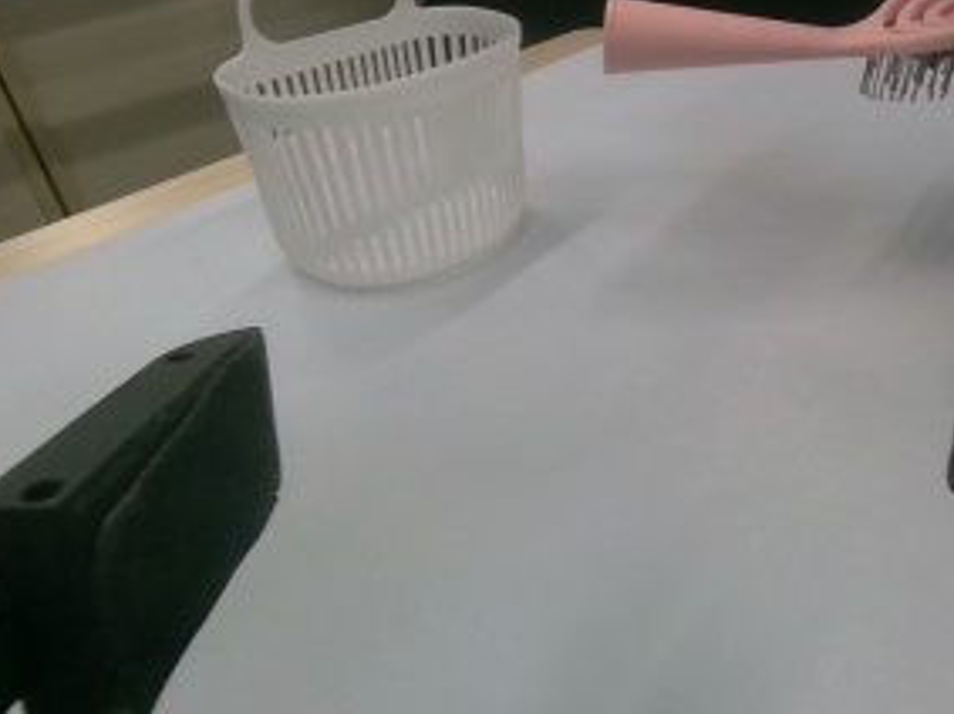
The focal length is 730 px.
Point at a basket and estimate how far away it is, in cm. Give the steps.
Position in the image: (375, 106)
Opposite edges: (228, 107), (518, 96)
Span in pixels = sqrt((518 - 228)^2 + (107 - 96)^2) = 290 px
Real span ≈ 12.1 cm
Distance from the camera = focal length * real span / span in pixels = 730 * 12.1 / 290 = 30.5 cm
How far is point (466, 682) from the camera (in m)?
0.18
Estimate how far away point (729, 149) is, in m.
0.43
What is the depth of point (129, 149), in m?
1.39
